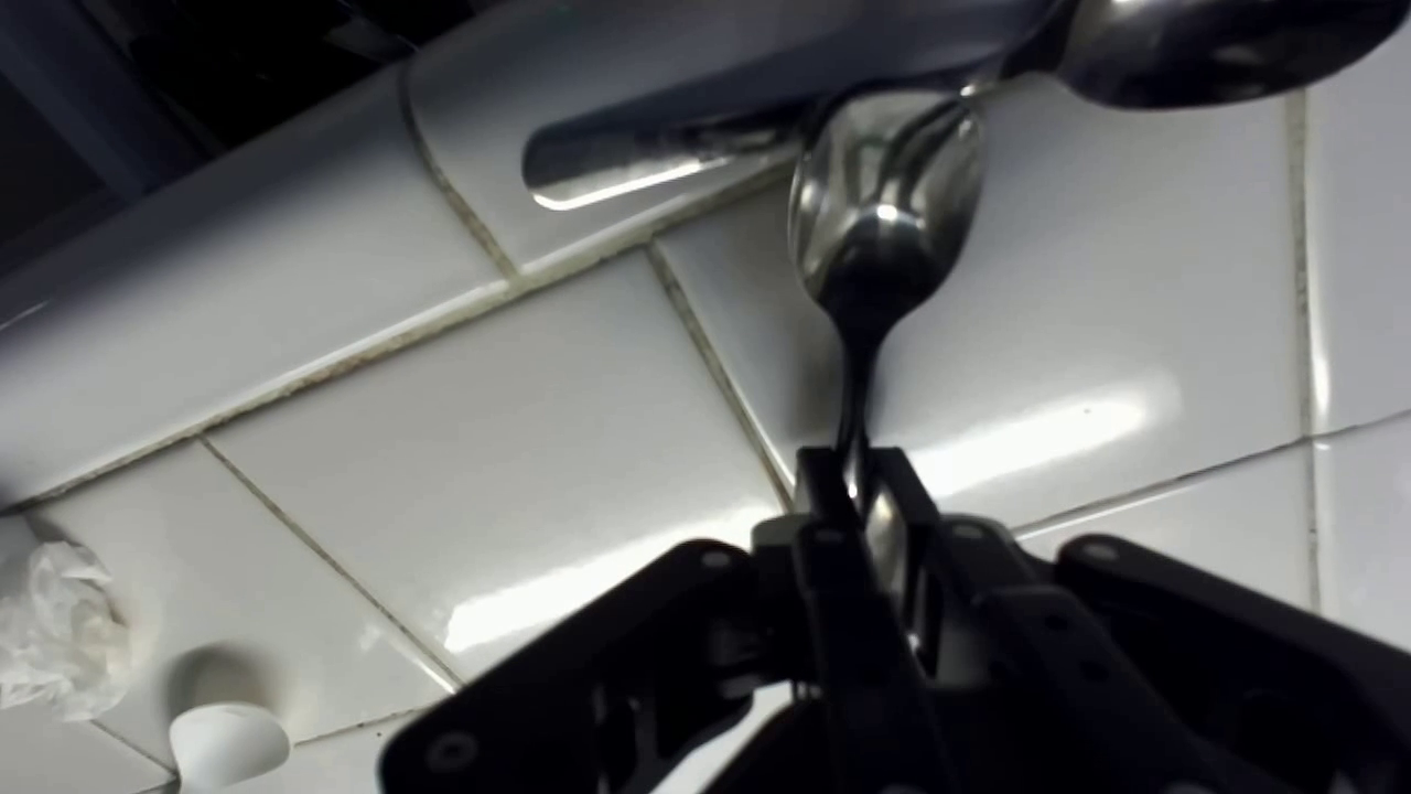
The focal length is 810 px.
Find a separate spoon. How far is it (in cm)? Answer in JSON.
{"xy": [889, 172], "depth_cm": 13.3}
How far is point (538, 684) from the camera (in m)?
0.093
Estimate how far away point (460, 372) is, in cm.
17.0
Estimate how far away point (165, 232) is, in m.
0.152
